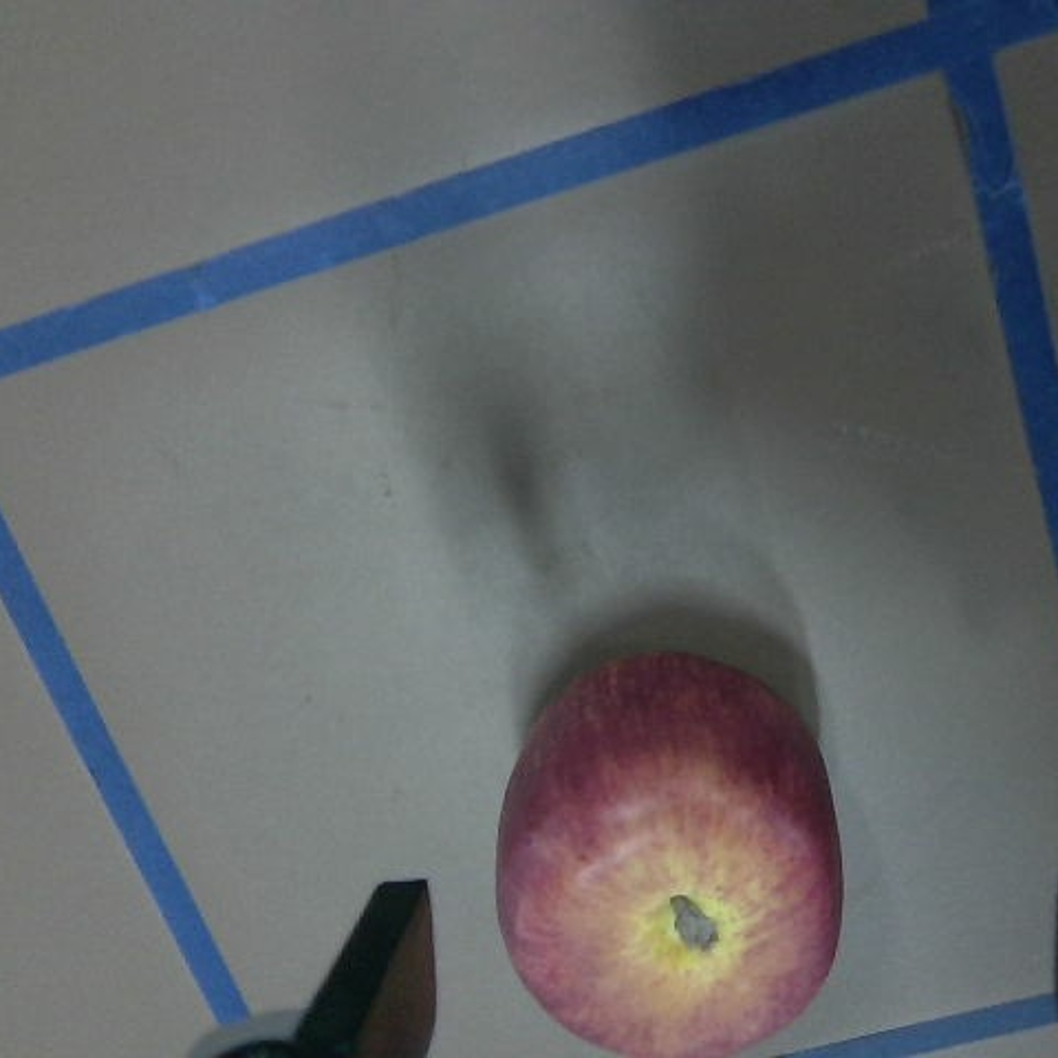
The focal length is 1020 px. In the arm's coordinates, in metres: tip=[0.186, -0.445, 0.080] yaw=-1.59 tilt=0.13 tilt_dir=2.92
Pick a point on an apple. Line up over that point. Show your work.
Apple: pixel (668, 876)
Where the gripper would land: (730, 801)
Offset right in the image ≈ -0.011 m
Offset up in the image ≈ -0.012 m
Image right, in the arm's axes = (cos(yaw), sin(yaw)) = (cos(-1.59), sin(-1.59)) = (-0.019, -1.000)
Image up, in the arm's axes = (-sin(yaw), cos(yaw)) = (1.000, -0.019)
Move = offset right × image right + offset up × image up = -0.011 × (-0.019, -1.000) + (-0.012) × (1.000, -0.019) = (-0.012, 0.011) m
Target = tip + move = (0.186, -0.445) + (-0.012, 0.011) = (0.174, -0.434) m
Length of the move = √((-0.012)² + 0.011²) = 0.016 m
Lined up before the move (within 0.02 m)? 0.016 < 0.02, so yes
